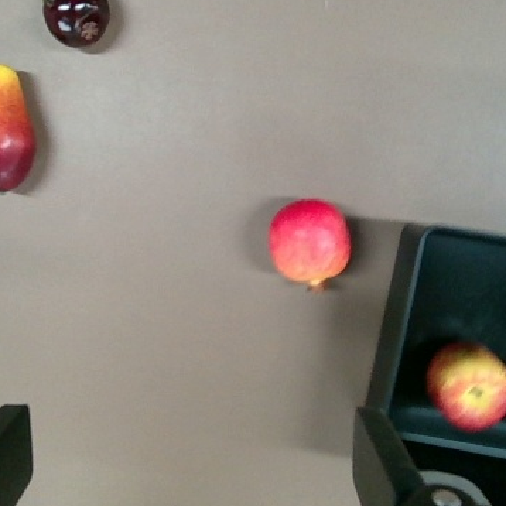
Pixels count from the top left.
* **fingertip centering move for the small dark fruit at 75,6:** 13 cm left; 23 cm up
* **the apple at 468,380 lateral position vs fingertips:** 23 cm right
* **the apple at 468,380 forward separation from the jaw tips along the gripper's pointing direction:** 32 cm
* **the small dark fruit at 75,6 camera range:** 49 cm
